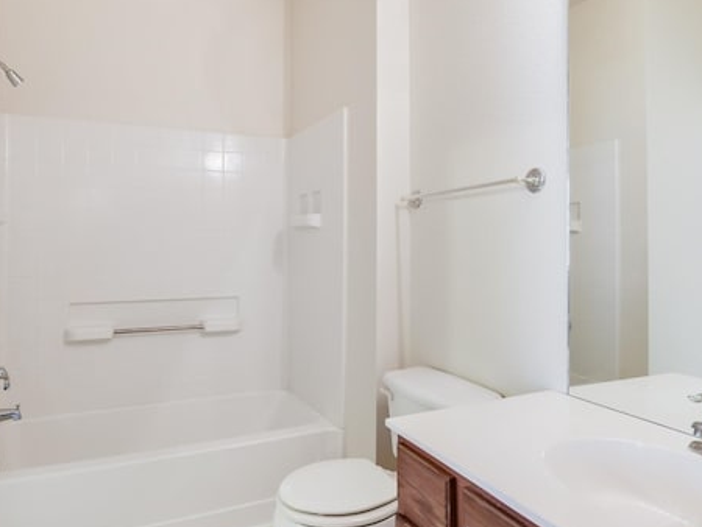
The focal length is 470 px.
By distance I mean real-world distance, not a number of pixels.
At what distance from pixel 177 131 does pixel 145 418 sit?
155cm

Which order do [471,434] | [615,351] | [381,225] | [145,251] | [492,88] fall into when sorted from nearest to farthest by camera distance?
1. [471,434]
2. [615,351]
3. [492,88]
4. [381,225]
5. [145,251]

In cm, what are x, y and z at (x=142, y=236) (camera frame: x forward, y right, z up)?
(243, -112, 15)

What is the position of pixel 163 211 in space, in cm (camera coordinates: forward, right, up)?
(247, -102, 28)

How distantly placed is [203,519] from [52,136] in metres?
1.92

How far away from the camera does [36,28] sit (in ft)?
7.24

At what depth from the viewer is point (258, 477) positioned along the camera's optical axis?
1.97 metres

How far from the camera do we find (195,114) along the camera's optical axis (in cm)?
256

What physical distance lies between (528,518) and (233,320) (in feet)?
6.85

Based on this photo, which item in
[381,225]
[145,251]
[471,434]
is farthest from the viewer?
[145,251]

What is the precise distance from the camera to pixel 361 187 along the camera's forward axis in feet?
6.52

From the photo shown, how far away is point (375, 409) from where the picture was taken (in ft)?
6.14

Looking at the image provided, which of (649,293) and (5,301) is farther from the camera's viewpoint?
(5,301)

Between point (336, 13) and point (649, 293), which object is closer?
point (649, 293)

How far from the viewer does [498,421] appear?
108 cm

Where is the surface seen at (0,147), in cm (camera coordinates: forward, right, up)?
(210, -166, 55)

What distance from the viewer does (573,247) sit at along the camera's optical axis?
1.29 metres

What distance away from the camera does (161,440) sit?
7.95ft

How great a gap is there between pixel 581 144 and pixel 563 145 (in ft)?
0.15

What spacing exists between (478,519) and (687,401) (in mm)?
558

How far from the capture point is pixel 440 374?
1.71 metres

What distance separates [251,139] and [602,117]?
1.92m
